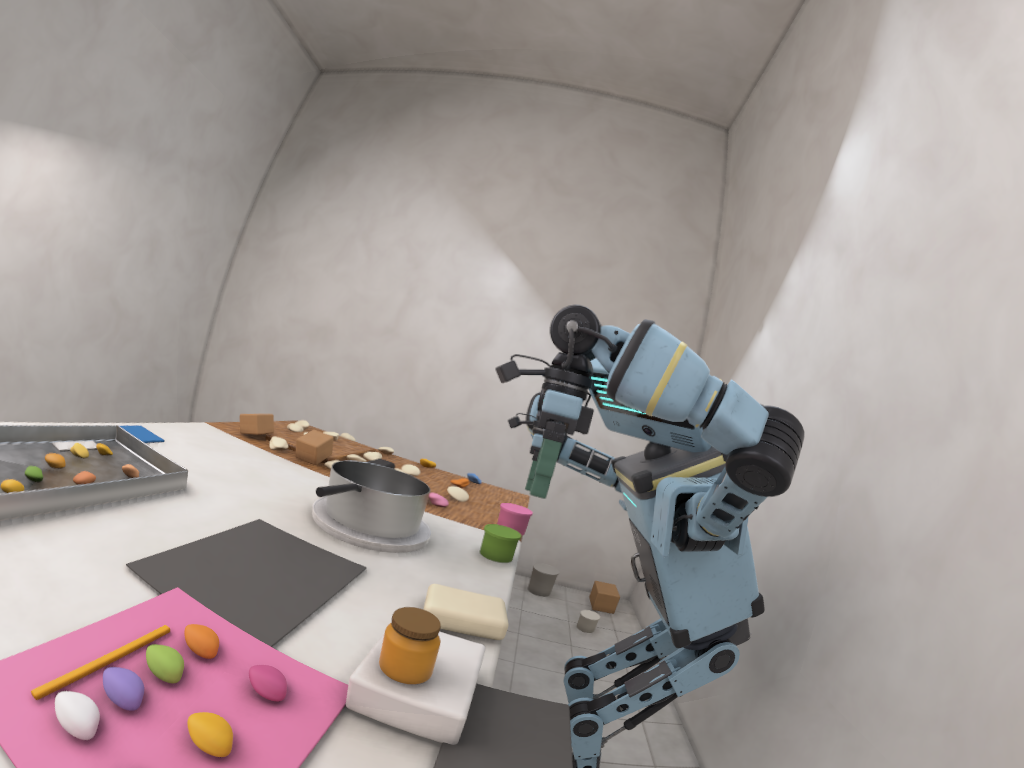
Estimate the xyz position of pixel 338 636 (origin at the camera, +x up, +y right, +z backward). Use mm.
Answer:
(-432, -297, -599)

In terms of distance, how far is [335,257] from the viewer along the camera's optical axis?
3158 millimetres

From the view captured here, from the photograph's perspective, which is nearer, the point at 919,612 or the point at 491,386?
the point at 919,612

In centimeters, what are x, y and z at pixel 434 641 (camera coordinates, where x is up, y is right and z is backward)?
(-33.4, -10.1, -47.8)

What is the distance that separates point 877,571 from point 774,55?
3.15 meters

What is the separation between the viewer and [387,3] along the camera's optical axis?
2.36 meters

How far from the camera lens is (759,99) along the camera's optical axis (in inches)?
88.55

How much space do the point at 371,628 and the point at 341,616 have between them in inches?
2.41

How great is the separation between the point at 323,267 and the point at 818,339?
11.055 feet

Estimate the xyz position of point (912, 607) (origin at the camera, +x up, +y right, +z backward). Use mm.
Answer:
(-529, 948, -586)

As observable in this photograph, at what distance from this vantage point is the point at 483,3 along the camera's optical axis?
2.29 metres

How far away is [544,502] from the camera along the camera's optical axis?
2.91 m

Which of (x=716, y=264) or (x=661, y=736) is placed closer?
(x=661, y=736)

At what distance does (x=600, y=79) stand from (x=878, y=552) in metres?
3.70

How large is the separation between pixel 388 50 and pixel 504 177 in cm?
181.4

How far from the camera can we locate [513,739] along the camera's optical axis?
44.8 centimetres

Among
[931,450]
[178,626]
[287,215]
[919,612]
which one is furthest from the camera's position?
[287,215]

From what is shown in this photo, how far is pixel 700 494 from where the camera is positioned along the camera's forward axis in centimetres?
72.1

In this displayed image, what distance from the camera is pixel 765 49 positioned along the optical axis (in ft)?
6.37

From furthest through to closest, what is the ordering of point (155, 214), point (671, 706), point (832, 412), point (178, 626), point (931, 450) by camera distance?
point (155, 214), point (671, 706), point (832, 412), point (931, 450), point (178, 626)

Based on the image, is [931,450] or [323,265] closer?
[931,450]

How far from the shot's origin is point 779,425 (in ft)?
1.54

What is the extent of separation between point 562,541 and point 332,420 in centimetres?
194.1
